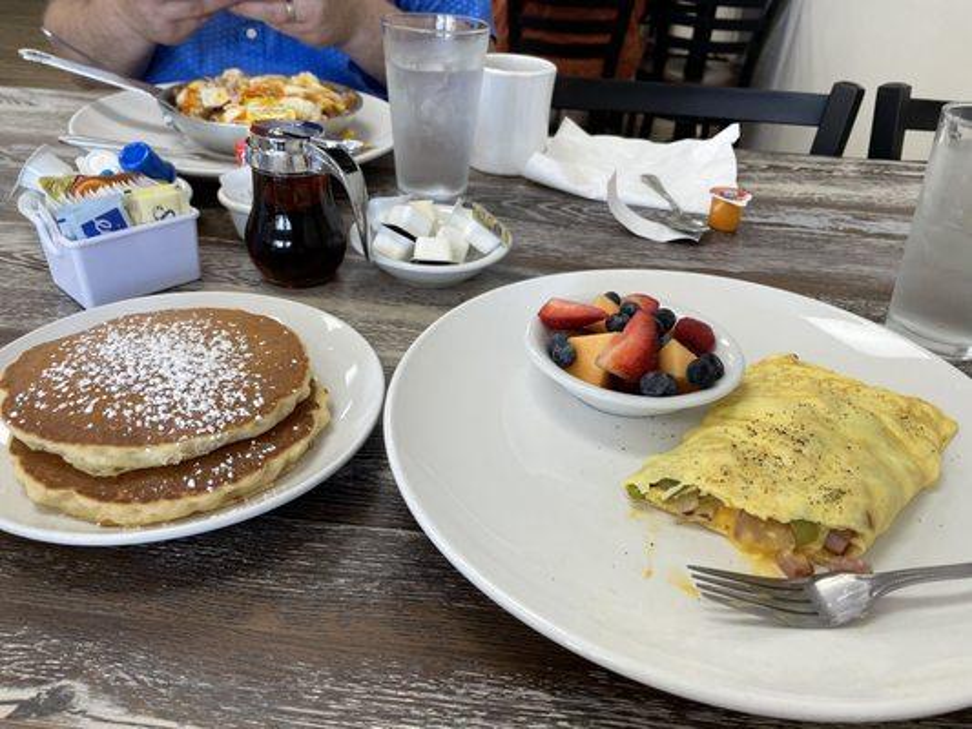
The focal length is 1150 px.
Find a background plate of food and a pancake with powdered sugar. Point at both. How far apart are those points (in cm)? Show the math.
Background plate of food: pixel (232, 117), depth ≈ 88.3 cm
Pancake with powdered sugar: pixel (175, 478), depth ≈ 54.8 cm
Gap in the image plane ≈ 24.8 cm
Depth gap = 88.3 - 54.8 = 33.5 cm
Total distance = sqrt(gap in the image plane^2 + depth gap^2) = sqrt(24.8^2 + 33.5^2) = 41.7 cm
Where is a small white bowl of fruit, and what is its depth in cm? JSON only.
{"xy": [633, 354], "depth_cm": 61.4}
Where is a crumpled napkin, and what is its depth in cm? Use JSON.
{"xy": [631, 163], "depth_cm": 96.7}
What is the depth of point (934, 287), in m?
0.704
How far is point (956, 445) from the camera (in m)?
0.605
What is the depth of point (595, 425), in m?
0.622
